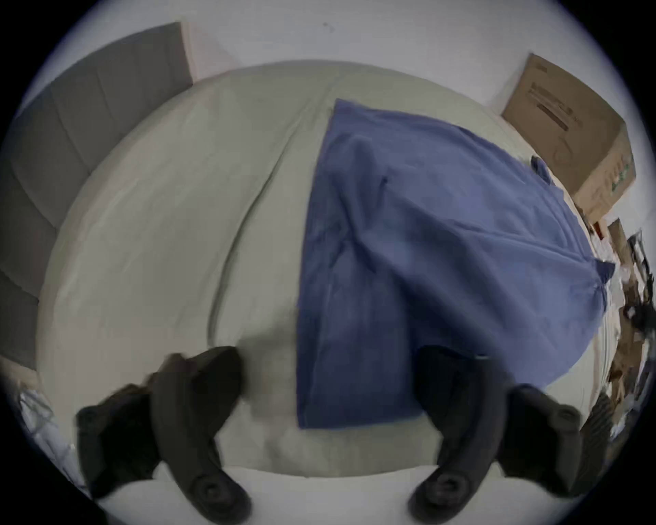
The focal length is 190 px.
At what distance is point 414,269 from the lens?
116 millimetres

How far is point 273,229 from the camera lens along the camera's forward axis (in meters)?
0.118

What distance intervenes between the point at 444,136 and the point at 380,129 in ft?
0.306

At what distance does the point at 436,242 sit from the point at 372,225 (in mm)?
48

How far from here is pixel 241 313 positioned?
0.098 m

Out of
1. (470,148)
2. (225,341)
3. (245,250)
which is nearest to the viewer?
(225,341)

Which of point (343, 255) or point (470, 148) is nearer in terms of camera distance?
point (343, 255)

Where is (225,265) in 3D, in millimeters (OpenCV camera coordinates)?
(-62, 1, 106)

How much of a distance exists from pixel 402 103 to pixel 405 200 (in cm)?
25.1

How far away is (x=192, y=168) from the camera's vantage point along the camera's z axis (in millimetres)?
141

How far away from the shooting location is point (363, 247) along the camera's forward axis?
0.122m

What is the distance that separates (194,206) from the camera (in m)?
0.122

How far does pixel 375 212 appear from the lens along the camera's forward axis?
0.132 metres

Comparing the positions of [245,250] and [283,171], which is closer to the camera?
[245,250]

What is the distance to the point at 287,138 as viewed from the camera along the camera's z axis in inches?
6.28

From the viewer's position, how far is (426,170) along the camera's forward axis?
0.514ft

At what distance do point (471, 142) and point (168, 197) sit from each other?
356 millimetres

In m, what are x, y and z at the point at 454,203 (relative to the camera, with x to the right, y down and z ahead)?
(0.109, -0.052, 0.140)

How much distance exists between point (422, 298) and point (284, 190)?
0.117 m

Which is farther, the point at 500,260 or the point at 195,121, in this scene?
the point at 195,121

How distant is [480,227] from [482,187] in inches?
2.46

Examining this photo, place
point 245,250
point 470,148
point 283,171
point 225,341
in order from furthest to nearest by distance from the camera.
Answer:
point 470,148
point 283,171
point 245,250
point 225,341

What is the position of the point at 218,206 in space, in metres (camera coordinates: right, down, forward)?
(-0.079, -0.041, 0.122)
